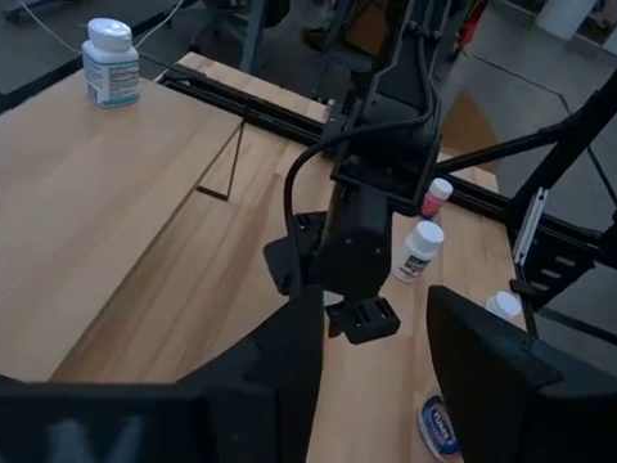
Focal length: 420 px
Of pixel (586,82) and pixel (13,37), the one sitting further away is pixel (586,82).
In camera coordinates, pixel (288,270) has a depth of 0.389 meters.
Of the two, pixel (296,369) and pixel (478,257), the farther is pixel (478,257).
